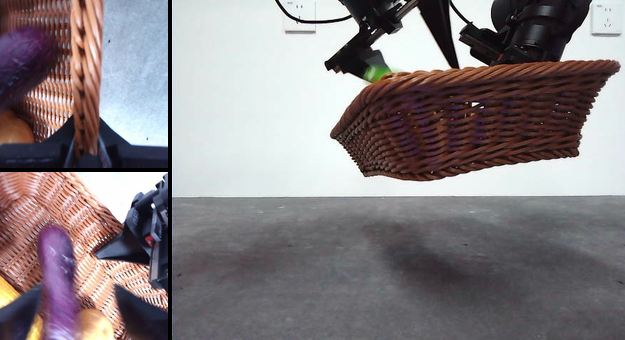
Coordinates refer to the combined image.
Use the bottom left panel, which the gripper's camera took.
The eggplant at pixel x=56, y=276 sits 127 mm from the camera.
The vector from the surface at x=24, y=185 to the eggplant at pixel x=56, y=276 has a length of 146 mm.
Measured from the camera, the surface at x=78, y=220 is 228 mm away.
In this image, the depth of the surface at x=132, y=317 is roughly 80 mm.
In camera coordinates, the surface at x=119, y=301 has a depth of 96 mm.
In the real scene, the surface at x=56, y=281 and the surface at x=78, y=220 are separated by 126 mm, point to point.
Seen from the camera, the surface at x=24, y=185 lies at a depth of 206 mm.
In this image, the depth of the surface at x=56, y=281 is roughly 126 mm.
